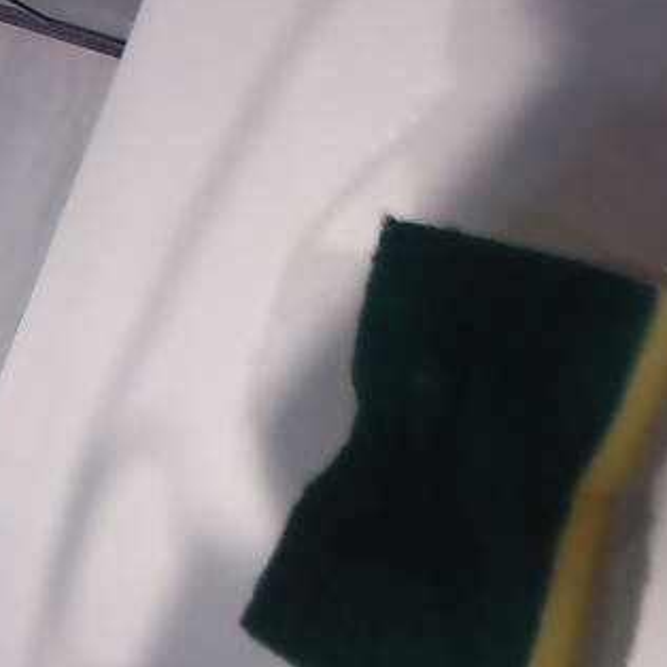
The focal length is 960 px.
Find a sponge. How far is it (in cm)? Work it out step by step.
Location: (466, 489)
Edge pixels: (336, 454), (601, 544)
Size in pixels = √((601 − 336)² + (544 − 454)²) = 280 px
Physical size ≈ 6.3 cm
Depth = focal length × physical size / size in pixels = 960 × 6.3 / 280 = 21.6 cm
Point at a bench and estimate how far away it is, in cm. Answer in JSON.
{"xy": [90, 561], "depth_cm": 31.6}
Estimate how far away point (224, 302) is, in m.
0.295
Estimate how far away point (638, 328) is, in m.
0.186
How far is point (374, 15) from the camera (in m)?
0.274
